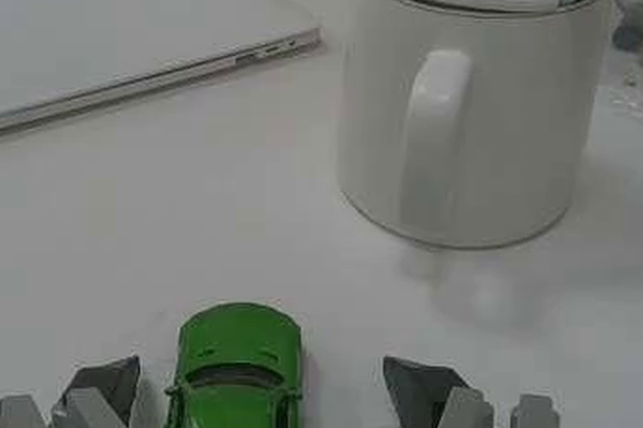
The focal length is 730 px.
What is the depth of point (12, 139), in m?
0.342
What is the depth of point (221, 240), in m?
0.280
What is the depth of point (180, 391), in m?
0.199
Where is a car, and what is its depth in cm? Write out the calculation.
Location: (238, 380)
Opposite edges: (176, 372), (299, 375)
Size in pixels = sqrt((299 - 176)^2 + (375 - 372)^2) = 123 px
Actual size ≈ 3.5 cm
Depth = focal length * actual size / size in pixels = 730 * 3.5 / 123 = 20.8 cm
